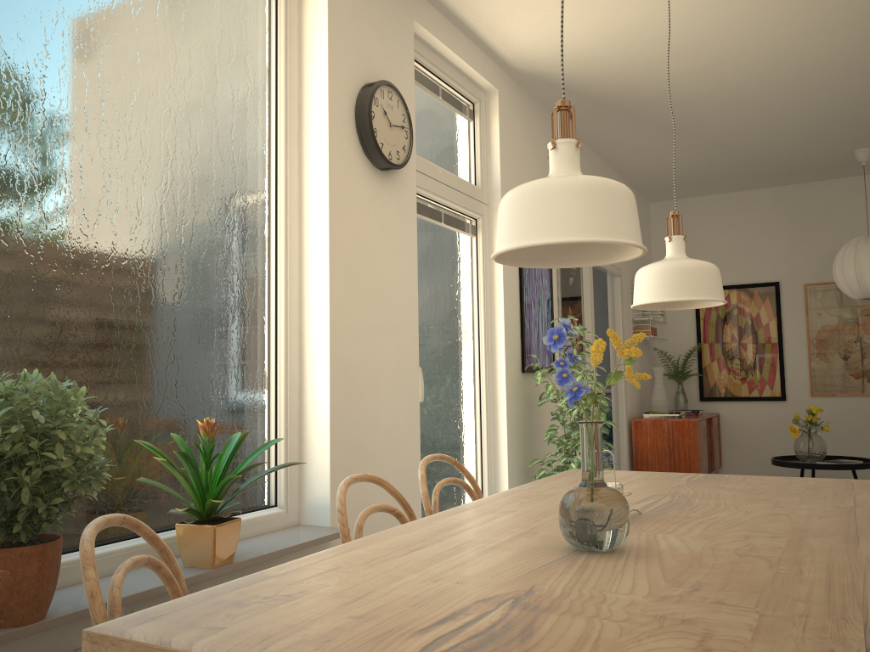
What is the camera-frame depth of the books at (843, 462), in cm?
596.5
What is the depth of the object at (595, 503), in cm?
127.2
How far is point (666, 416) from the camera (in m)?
6.52
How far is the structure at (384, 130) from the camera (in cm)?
318.1
